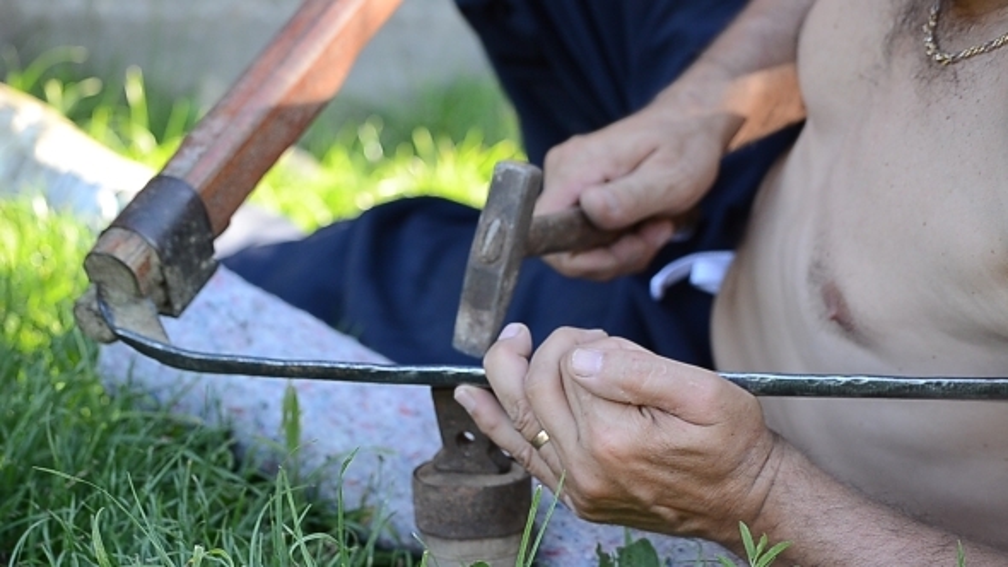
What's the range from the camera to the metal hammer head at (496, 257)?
That's 1.09 meters.
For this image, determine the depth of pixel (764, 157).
1.28 meters, roughly.
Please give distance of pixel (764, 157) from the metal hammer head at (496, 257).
Looks like 0.26 meters.
